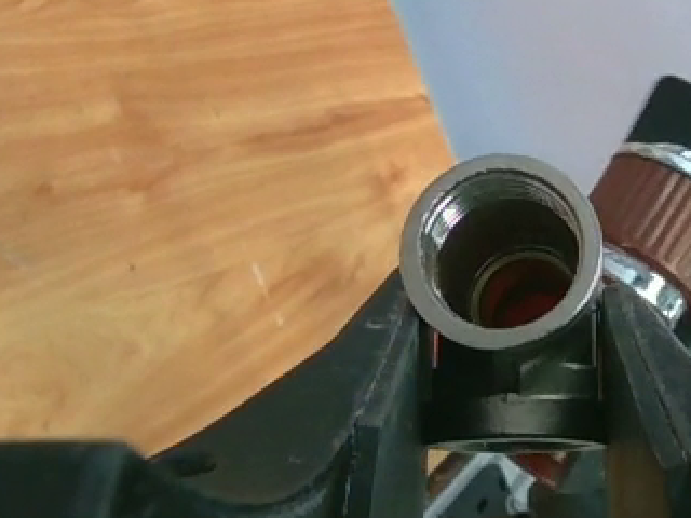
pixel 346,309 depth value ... 65.1 cm
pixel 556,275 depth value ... 13.8 cm
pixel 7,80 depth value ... 49.3 cm
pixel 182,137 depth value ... 57.6 cm
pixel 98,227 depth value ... 51.0 cm
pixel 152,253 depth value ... 53.5 cm
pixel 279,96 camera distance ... 65.8 cm
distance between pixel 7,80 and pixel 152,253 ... 11.4 cm
